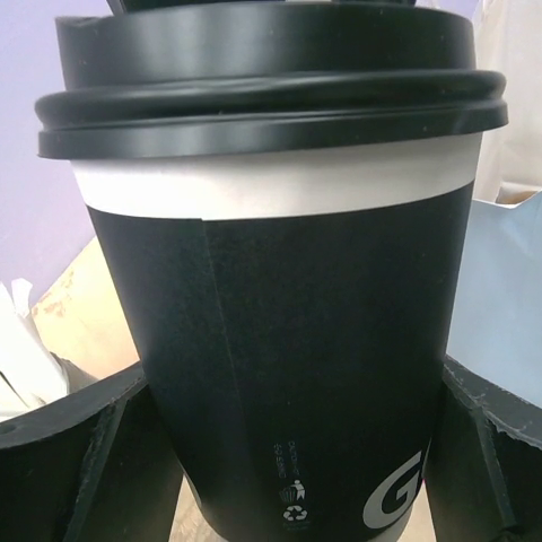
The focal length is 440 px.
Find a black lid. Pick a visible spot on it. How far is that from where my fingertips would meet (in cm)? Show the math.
Where the fingertips would meet: pixel (305, 347), depth ≈ 14.8 cm
Black lid: pixel (236, 78), depth ≈ 5.5 cm
Ahead = object depth - fingertip depth = 5.5 - 14.8 = -9.3 cm
Right of the fingertips ≈ -0.4 cm
Down from the fingertips ≈ -4.9 cm
Total distance = sqrt(ahead^2 + right^2 + down^2) = sqrt((-9.3)^2 + (-0.4)^2 + (-4.9)^2) = 10.5 cm
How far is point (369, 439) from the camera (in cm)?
8.8
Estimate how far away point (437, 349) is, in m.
0.094
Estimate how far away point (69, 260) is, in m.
0.612
